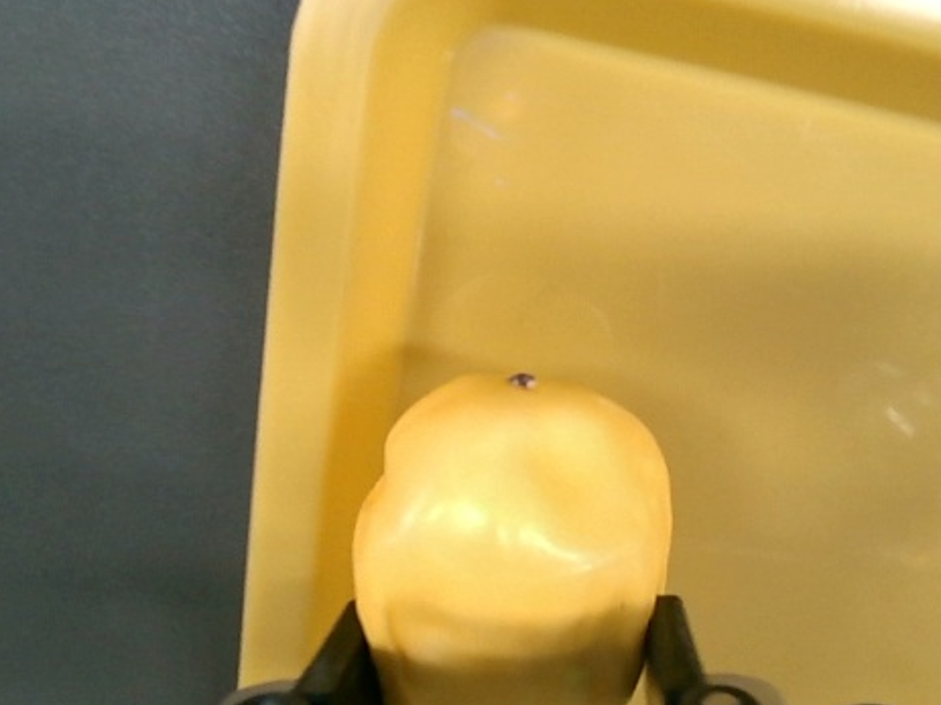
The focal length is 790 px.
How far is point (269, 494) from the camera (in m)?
0.167
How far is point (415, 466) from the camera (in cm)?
13.2
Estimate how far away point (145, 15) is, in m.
0.159
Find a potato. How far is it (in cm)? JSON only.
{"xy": [513, 549], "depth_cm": 12.6}
